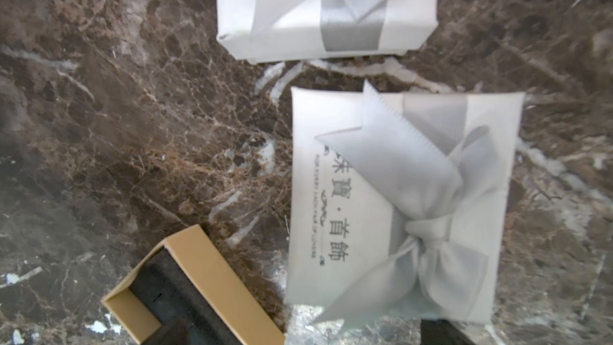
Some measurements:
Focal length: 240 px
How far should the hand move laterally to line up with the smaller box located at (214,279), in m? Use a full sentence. I need to move sideways to line up with the smaller box located at (214,279), and the move is 0.045 m left.
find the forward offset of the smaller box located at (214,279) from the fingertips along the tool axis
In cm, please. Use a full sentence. The fingertips would come level with the smaller box located at (214,279) after a forward move of 2.3 cm.
